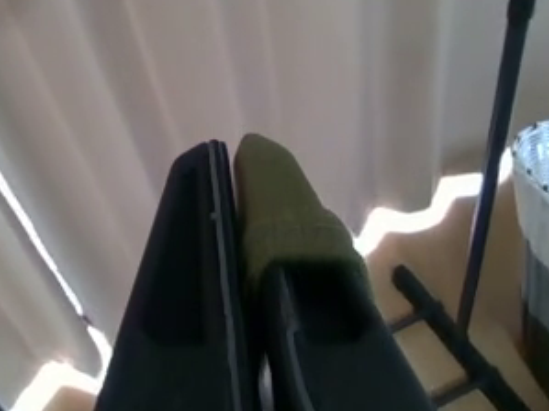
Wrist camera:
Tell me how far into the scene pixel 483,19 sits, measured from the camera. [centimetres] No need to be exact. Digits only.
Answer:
110
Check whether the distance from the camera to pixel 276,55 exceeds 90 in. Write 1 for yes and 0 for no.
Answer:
0
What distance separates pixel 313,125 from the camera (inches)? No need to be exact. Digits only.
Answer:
42
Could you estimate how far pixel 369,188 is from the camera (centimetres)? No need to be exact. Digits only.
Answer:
125
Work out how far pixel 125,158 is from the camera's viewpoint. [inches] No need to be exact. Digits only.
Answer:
35
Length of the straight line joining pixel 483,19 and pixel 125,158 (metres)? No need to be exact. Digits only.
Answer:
0.68
